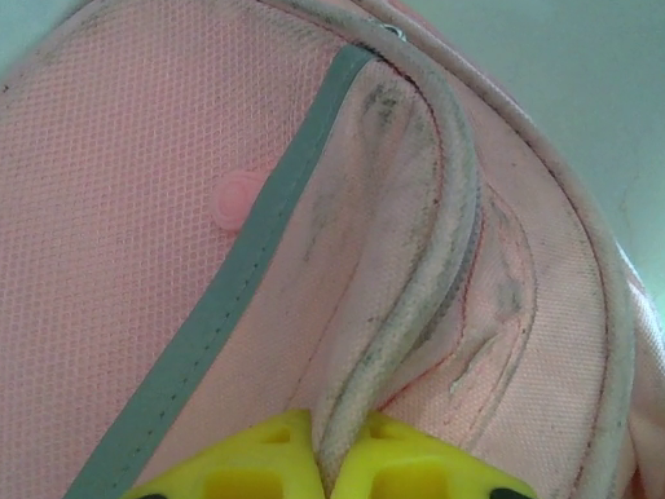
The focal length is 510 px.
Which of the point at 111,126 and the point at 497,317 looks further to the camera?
the point at 111,126

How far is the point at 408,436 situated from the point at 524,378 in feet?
0.115

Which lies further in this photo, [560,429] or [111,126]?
[111,126]

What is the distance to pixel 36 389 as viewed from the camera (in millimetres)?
128

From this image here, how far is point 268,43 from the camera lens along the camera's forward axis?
130 mm

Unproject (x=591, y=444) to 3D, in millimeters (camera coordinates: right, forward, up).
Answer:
(52, 102, -39)

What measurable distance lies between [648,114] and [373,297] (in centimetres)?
25.9

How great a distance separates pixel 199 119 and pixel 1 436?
0.318 ft

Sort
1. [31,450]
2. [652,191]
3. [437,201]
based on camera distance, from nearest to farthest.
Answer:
[437,201], [31,450], [652,191]

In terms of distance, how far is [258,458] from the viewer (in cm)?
7.3

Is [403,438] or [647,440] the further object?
[647,440]

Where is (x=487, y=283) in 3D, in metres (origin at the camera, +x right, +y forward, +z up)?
(0.032, 0.105, -0.007)

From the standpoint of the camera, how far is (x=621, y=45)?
0.283 meters

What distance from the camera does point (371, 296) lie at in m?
0.087

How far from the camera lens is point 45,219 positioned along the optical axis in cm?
13.3

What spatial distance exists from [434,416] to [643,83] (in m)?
0.265

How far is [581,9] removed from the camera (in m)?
0.287

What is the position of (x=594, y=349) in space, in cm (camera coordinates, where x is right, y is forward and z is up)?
(5.5, 10.7, -2.1)

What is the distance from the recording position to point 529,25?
11.02 inches

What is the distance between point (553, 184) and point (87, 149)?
120mm

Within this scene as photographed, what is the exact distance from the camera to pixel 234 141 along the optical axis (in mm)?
132

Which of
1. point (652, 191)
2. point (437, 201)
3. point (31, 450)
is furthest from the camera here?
point (652, 191)

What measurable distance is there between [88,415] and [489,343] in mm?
99
